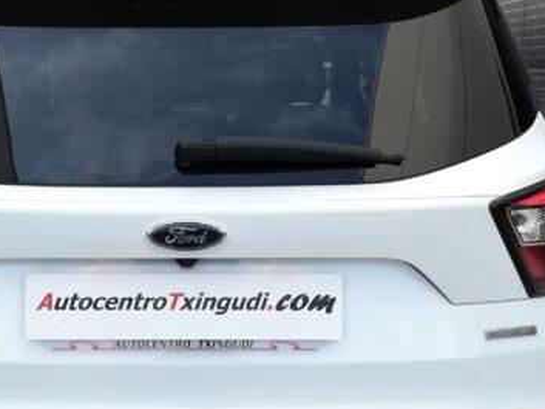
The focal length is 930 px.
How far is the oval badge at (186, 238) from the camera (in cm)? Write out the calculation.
Endpoints: (147, 236), (225, 236)
Actual span ≈ 12.7 cm
Span in the image = 225 - 147 = 78 px
Depth = focal length · actual span / span in the image = 930 · 12.7 / 78 = 151.4 cm
